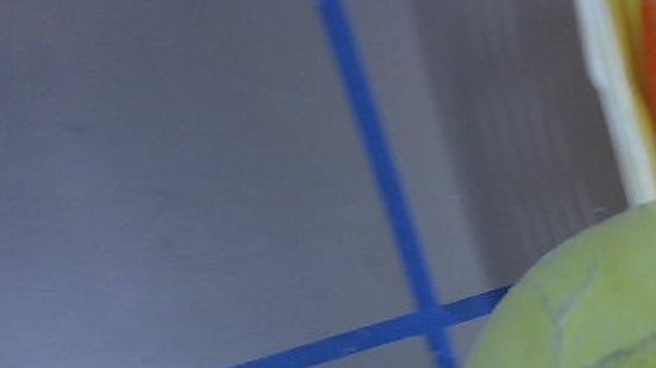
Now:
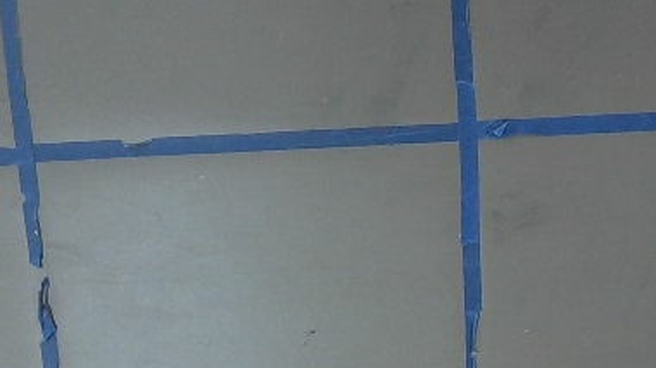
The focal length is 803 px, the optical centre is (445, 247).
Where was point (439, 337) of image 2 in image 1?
out of view
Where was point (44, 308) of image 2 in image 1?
out of view
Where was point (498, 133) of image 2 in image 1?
out of view
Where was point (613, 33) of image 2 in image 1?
[29, 318]
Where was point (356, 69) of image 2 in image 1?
out of view
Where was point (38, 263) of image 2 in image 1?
out of view
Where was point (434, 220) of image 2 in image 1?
out of view
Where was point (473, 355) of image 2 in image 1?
out of view
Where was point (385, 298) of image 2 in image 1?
out of view
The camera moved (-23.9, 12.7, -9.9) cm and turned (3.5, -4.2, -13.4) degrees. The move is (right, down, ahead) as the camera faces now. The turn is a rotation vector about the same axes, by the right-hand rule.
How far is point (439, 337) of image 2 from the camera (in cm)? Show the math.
In image 1: out of view, so can't triangulate
Estimated depth ≈ 46.2 cm
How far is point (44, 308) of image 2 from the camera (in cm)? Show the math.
In image 1: out of view, so can't triangulate
Estimated depth ≈ 45.8 cm
